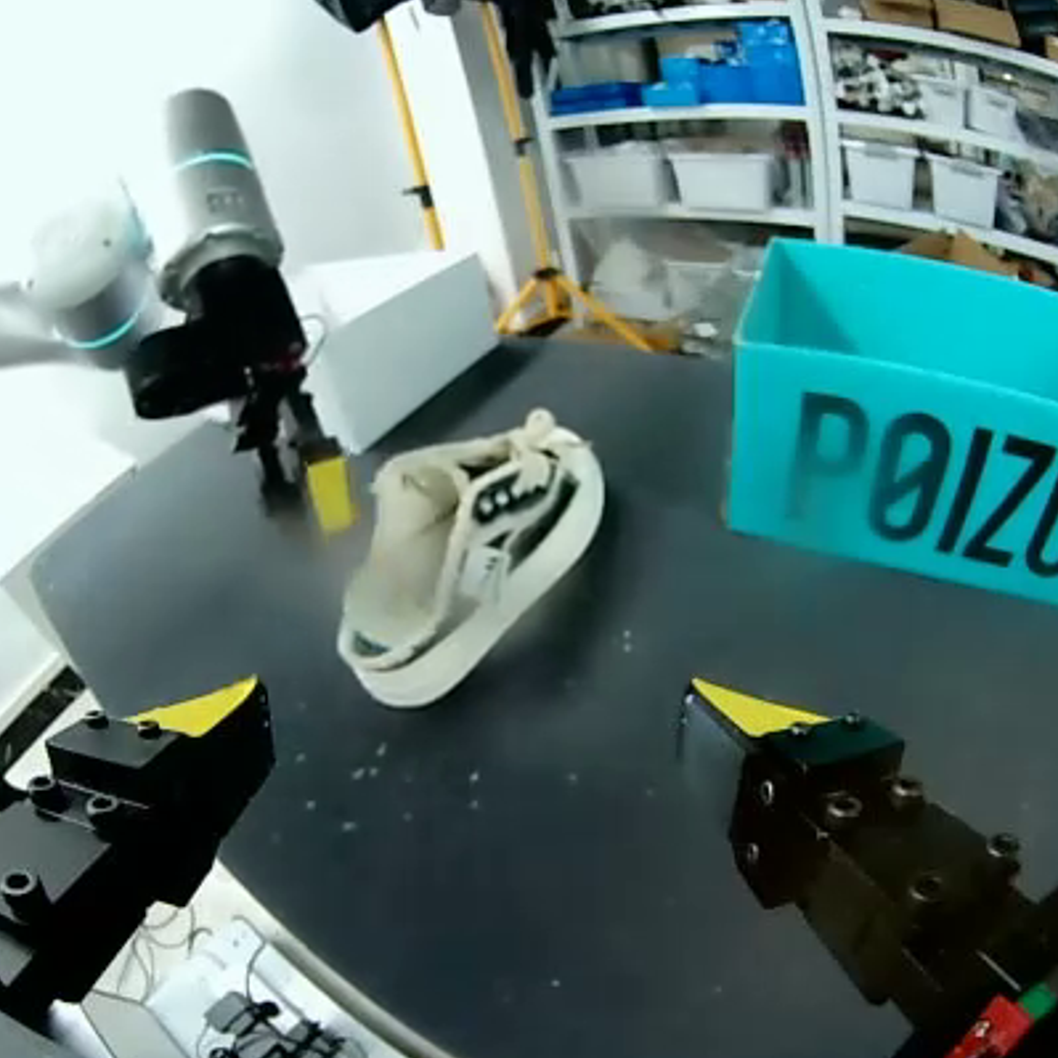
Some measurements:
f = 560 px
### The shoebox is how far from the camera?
The camera is 0.258 m from the shoebox.

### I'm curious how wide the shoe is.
About 0.142 m across.

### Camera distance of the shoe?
The camera is 0.352 m from the shoe.

